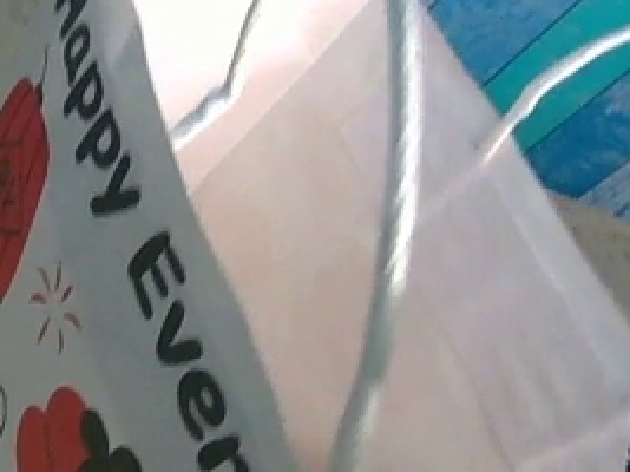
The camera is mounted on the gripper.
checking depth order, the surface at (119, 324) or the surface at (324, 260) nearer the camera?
the surface at (119, 324)
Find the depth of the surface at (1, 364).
approx. 239 millimeters
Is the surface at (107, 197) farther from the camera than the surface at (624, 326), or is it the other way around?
the surface at (624, 326)
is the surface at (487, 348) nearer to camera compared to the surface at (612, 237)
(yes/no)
yes
